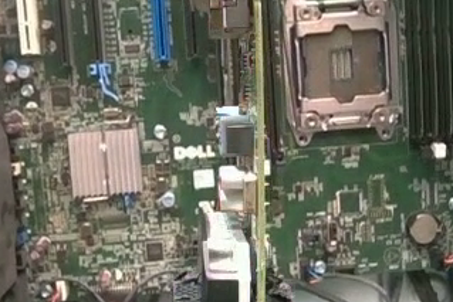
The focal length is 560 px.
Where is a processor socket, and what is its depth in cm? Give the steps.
Position in the image: (341, 73)
Edges: (338, 1), (345, 130)
Span in the image = sqrt((345 - 338)^2 + (130 - 1)^2) = 129 px
True span ≈ 8.4 cm
Distance from the camera = focal length * true span / span in the image = 560 * 8.4 / 129 = 36.5 cm
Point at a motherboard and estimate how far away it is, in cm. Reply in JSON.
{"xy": [127, 122], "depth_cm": 35.9}
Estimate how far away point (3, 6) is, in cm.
35.1
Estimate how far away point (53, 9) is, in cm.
35.3
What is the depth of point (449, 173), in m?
0.378
